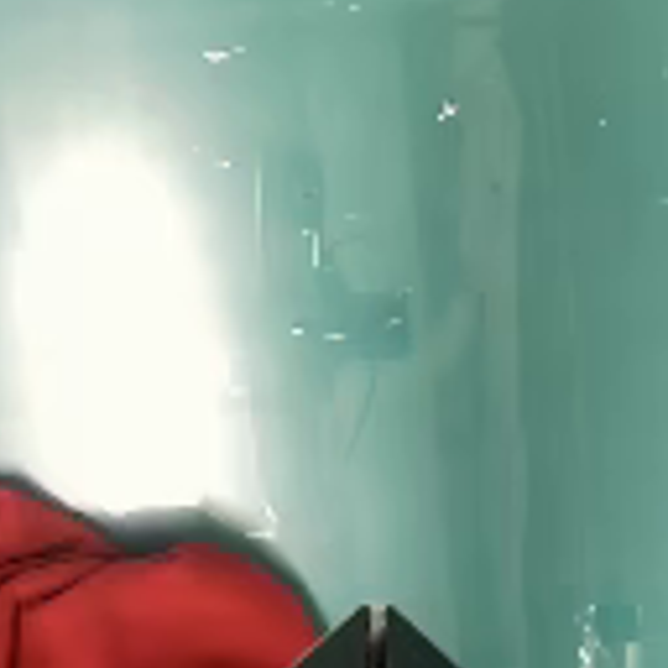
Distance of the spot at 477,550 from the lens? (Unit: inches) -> 14.6 in
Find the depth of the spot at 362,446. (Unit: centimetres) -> 36.8 cm
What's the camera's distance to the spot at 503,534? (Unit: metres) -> 0.371 m
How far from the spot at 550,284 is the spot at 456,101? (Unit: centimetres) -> 5.8 cm
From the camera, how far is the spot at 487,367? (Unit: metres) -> 0.366 m
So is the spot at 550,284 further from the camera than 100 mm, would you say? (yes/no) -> yes
